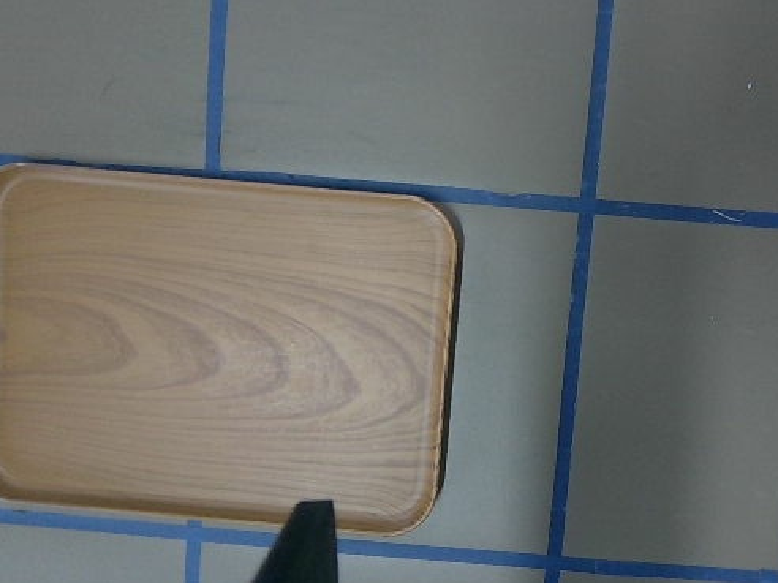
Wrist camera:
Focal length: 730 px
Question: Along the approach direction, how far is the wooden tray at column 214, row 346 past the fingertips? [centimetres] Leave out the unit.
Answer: 32.0

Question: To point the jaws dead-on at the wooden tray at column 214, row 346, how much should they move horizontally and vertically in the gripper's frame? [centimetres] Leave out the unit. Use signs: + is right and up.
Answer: (-20.2, -4.0)

